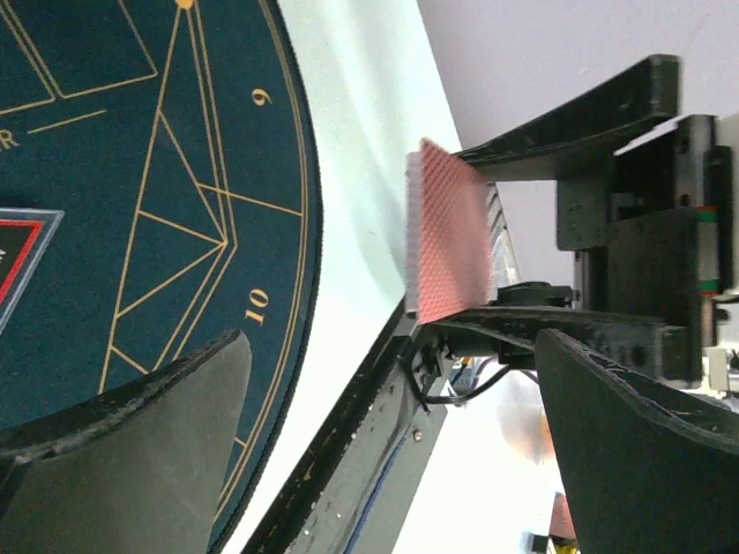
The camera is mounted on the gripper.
### Point (308, 76) and point (215, 399): which of them is farther from the lens?
point (308, 76)

### Point (119, 245) and point (207, 171): which of them is farther from the lens?
point (207, 171)

### Point (320, 122) and point (165, 338): which of them is farther from the lens?
point (320, 122)

### Please verify whether the lens is less than 3.2 in from point (229, 380). (yes/no)
No

